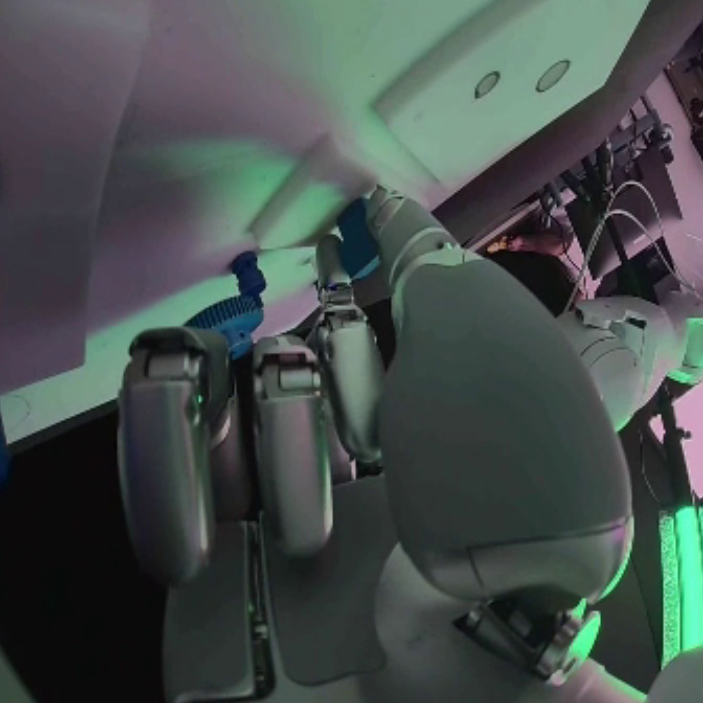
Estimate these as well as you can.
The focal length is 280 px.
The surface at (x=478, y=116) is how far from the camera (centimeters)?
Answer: Looks like 10.2 cm.
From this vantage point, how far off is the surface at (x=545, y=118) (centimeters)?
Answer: 13.6 cm.
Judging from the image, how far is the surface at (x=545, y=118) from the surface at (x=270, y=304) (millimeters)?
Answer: I'd say 235 mm.
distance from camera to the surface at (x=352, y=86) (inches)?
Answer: Somewhere near 2.8 in.
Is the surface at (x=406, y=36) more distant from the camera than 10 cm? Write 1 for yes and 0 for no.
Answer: 0
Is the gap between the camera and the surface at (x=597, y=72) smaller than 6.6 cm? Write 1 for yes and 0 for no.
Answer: 0
